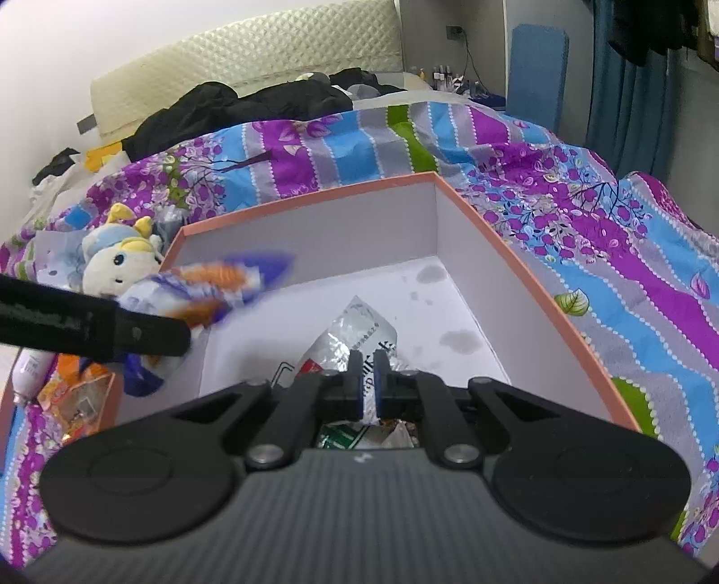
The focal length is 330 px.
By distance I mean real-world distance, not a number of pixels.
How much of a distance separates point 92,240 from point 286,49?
5.197 feet

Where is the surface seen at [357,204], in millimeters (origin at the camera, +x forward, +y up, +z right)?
(375, 84, -9)

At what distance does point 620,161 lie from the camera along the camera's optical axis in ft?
5.010

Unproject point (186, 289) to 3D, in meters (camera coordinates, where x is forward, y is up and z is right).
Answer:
(0.179, -0.007, -0.107)

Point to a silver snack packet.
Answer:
(360, 333)

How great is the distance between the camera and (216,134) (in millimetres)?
595

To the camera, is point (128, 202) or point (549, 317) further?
point (128, 202)

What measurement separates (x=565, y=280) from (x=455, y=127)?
0.417 metres

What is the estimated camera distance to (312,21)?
4.519 feet

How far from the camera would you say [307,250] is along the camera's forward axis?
15.69 inches

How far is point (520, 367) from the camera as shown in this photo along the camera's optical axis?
24.5 centimetres

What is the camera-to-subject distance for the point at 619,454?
0.147 ft

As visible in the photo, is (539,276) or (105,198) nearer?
(539,276)

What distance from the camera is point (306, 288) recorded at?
417 mm

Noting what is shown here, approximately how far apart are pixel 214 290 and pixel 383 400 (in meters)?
0.147

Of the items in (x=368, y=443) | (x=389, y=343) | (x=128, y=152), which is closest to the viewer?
(x=368, y=443)

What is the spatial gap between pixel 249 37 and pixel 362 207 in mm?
1670

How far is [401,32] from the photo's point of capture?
4.975 ft
